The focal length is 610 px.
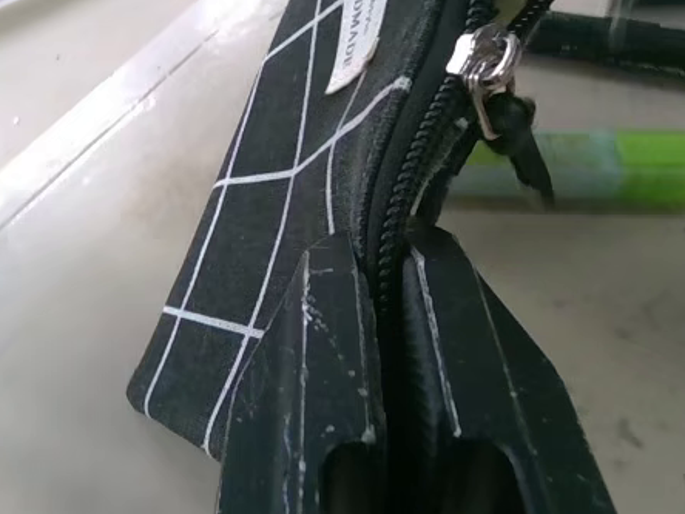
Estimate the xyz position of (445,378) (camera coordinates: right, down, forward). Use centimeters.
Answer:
(1.0, 1.2, 6.2)

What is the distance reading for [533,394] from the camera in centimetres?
6.3

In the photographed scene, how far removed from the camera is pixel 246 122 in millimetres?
186

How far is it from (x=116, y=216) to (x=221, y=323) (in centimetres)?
8.3

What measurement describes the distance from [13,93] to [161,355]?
0.487 feet

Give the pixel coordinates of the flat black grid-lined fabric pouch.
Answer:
(334, 138)

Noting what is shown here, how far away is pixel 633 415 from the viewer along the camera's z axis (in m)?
0.161

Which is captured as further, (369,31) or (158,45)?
(158,45)

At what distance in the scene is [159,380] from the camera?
15.8cm

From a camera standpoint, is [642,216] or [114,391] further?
[642,216]

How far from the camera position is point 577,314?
17.7cm

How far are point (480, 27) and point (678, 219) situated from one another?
5.67 inches

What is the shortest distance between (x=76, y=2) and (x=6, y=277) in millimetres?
154

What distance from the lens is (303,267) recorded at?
75 millimetres

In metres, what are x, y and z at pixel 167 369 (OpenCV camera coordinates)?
(-0.045, 0.029, 0.157)

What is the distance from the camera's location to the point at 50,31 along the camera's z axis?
0.263 metres

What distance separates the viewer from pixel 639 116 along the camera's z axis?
227 millimetres

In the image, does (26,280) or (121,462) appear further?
(26,280)
